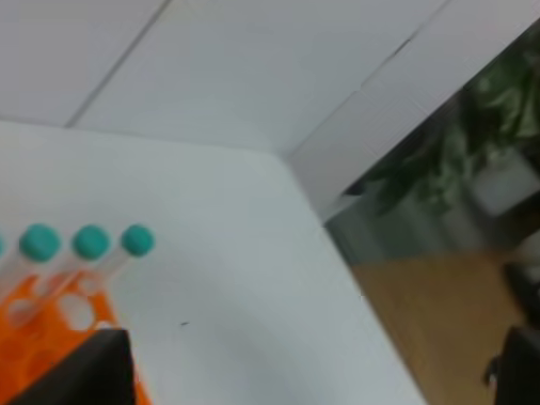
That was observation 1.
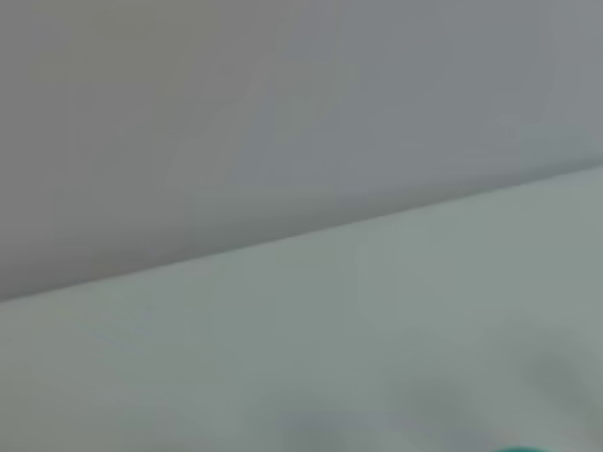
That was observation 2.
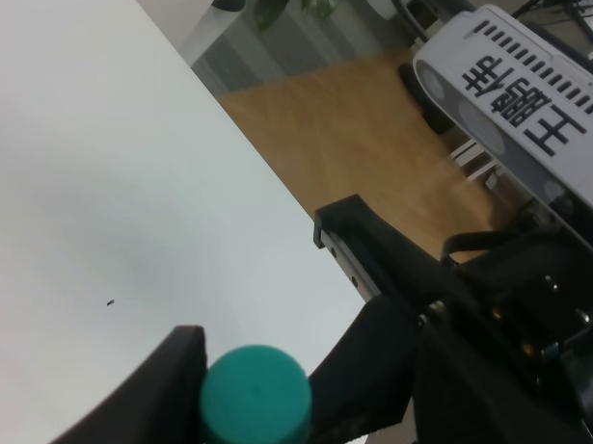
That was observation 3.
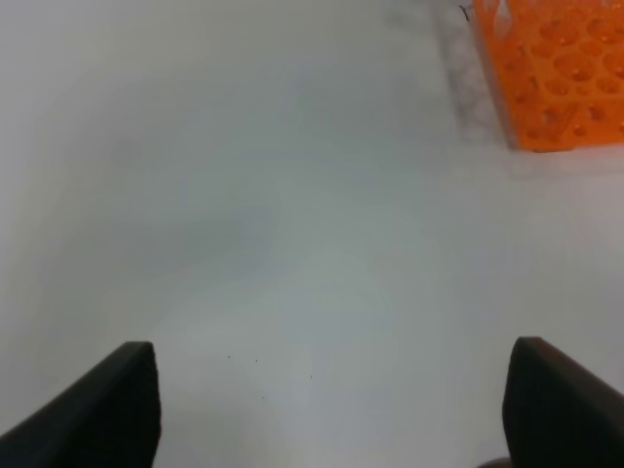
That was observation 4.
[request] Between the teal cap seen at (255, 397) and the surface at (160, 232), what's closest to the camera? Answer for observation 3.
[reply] the teal cap seen at (255, 397)
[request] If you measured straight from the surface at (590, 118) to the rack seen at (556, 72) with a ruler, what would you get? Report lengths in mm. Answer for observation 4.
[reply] about 41mm
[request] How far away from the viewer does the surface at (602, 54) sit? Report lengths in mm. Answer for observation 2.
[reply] about 406mm
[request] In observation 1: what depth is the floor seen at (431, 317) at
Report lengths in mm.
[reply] about 2687mm
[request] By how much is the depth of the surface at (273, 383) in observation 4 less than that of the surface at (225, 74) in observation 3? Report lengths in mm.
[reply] 1868mm
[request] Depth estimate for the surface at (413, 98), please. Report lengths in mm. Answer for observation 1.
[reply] about 1004mm
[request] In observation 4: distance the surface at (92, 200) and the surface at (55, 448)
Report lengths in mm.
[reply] about 354mm
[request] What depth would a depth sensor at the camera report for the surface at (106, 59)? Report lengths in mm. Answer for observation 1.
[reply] about 580mm
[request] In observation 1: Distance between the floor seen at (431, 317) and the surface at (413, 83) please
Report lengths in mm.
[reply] about 1909mm
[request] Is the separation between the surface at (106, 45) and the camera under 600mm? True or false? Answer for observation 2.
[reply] true
